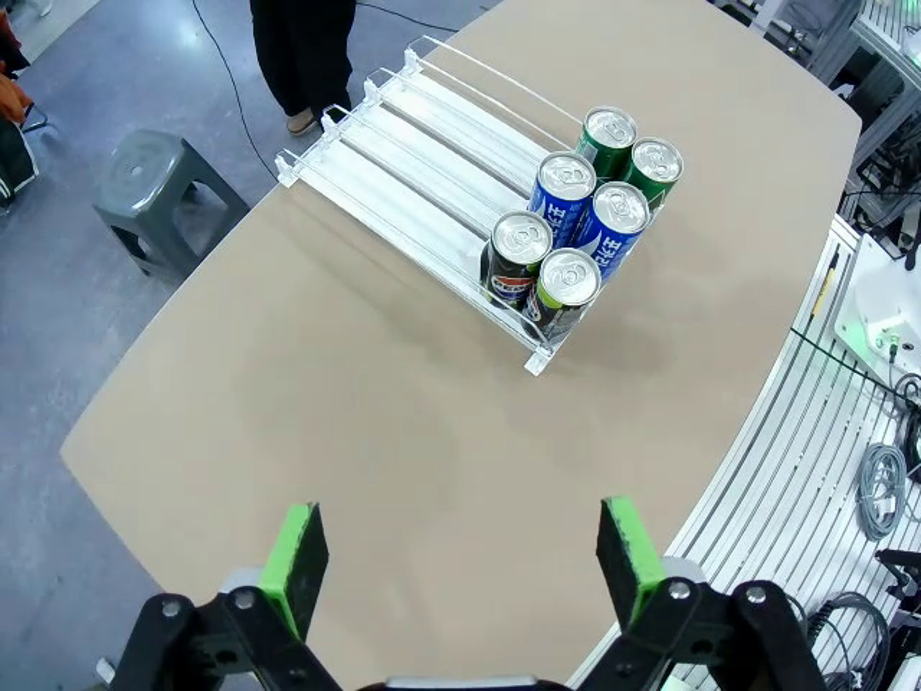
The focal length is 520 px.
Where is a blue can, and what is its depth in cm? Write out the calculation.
Location: (564, 186)
Edges: (534, 190), (584, 207)
Size in pixels = √((584 - 534)² + (207 - 190)²) = 53 px
Real size ≈ 4.6 cm
Distance = focal length × real size / size in pixels = 520 × 4.6 / 53 = 45.1 cm
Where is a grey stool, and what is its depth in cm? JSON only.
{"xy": [151, 169], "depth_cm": 111.1}
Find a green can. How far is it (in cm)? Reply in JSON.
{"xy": [609, 130], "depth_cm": 44.1}
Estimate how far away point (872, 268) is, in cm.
71.3
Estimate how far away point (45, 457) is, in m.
1.288
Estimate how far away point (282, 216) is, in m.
0.562
